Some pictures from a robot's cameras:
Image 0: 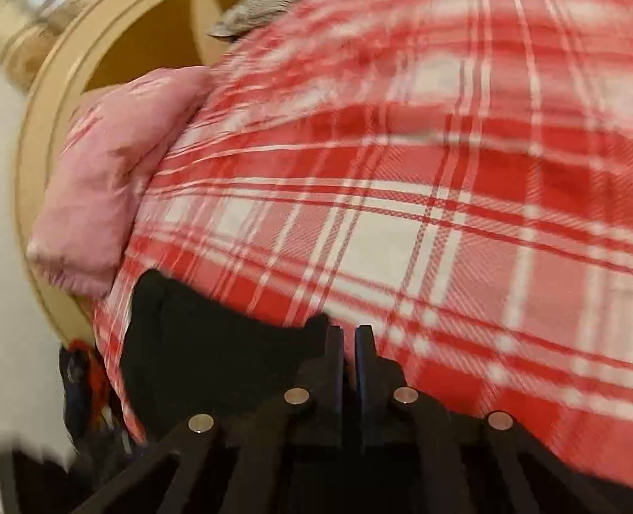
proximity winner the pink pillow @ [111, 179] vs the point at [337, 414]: the point at [337, 414]
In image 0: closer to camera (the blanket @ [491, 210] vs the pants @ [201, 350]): the blanket
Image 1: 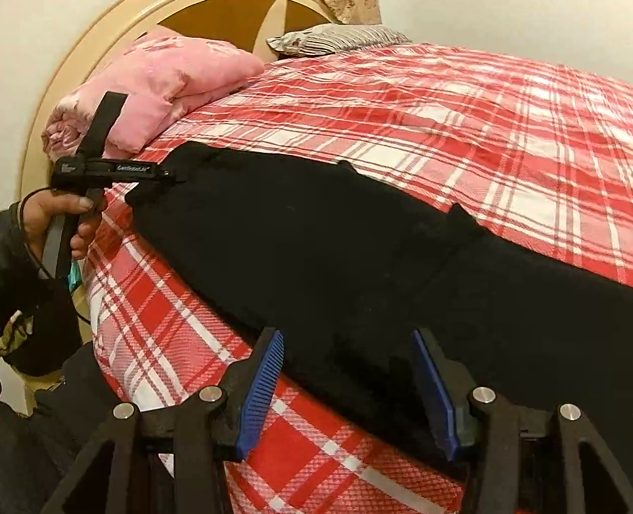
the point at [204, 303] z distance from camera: 0.221 m
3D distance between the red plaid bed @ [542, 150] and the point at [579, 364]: 0.304 m
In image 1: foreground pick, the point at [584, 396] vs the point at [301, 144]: the point at [584, 396]
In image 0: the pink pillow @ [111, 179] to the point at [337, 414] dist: 0.577 m
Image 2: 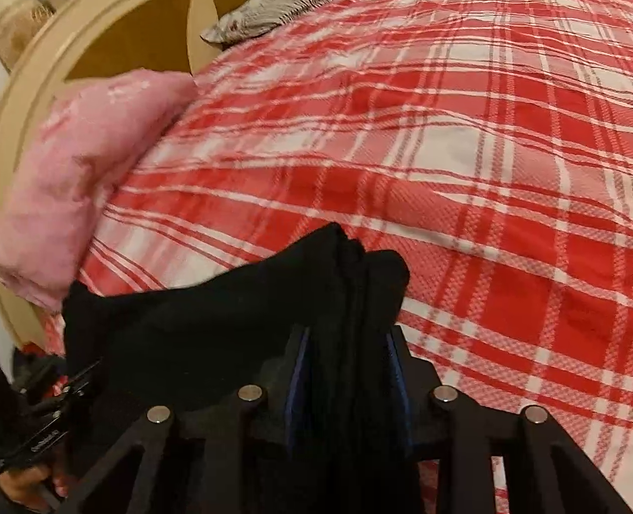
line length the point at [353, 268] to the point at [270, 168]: 0.156 m
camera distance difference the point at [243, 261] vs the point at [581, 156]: 0.086 m
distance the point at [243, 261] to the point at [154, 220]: 0.196 m
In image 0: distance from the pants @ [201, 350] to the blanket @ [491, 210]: 0.208 m
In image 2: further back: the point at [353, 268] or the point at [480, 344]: the point at [353, 268]
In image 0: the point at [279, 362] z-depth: 0.163 m
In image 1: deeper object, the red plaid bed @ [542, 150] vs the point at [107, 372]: the red plaid bed @ [542, 150]
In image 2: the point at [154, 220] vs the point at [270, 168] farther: the point at [154, 220]
